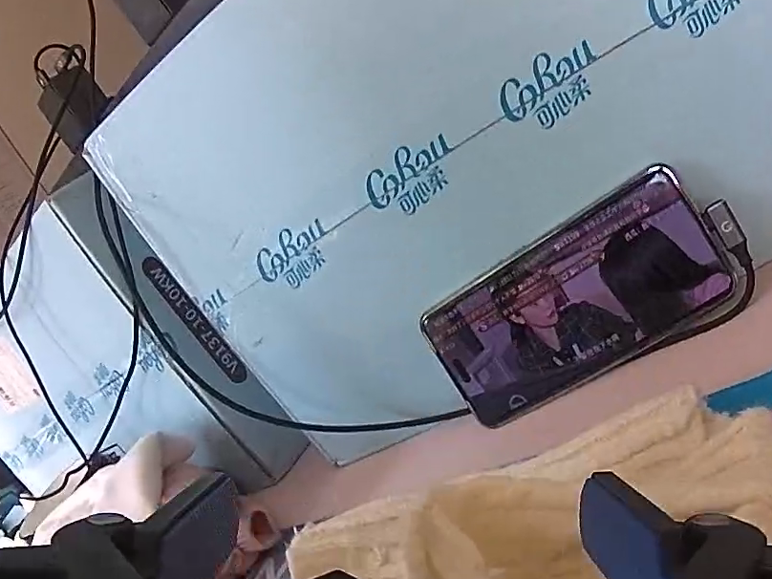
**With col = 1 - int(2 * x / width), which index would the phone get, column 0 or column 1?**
Column 0

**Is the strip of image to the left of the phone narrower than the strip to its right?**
No

